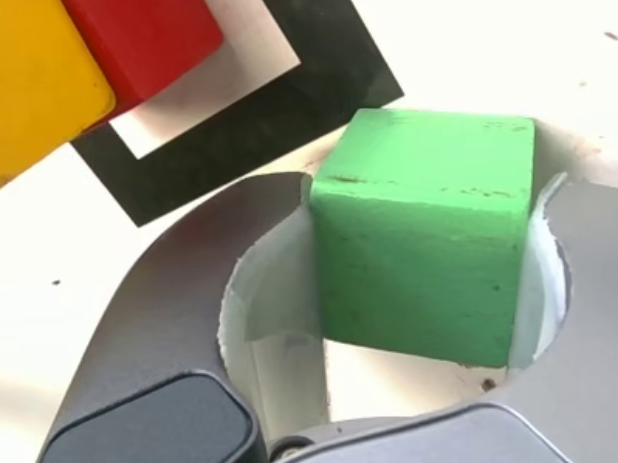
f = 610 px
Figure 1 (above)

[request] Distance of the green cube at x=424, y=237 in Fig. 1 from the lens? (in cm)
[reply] 10.9 centimeters
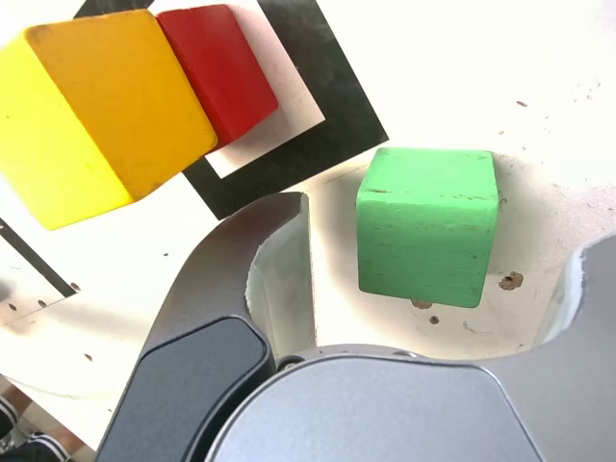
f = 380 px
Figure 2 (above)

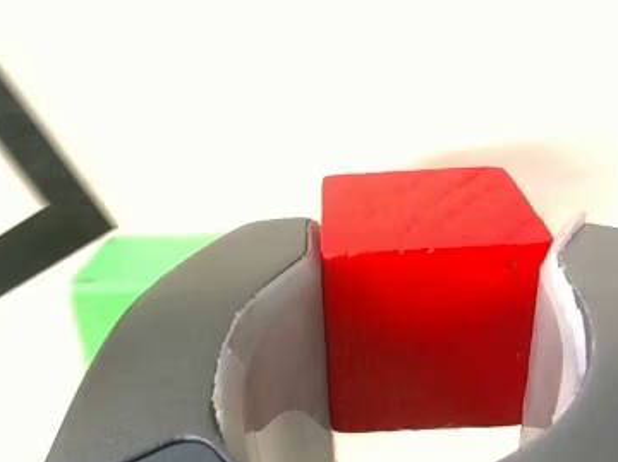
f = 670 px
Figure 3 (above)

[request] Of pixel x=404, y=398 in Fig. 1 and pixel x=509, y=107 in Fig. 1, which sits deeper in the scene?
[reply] Pixel x=404, y=398 in Fig. 1
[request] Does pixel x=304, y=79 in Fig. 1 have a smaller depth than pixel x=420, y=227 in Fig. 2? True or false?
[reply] False
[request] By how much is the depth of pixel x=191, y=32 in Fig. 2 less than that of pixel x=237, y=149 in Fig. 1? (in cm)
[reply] 5.2 centimeters
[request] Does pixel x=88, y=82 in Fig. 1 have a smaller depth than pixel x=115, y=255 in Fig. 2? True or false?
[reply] True
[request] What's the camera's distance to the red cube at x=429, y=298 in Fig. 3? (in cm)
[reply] 10.7 centimeters
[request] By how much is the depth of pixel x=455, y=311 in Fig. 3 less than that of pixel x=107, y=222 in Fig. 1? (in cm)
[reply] 8.8 centimeters
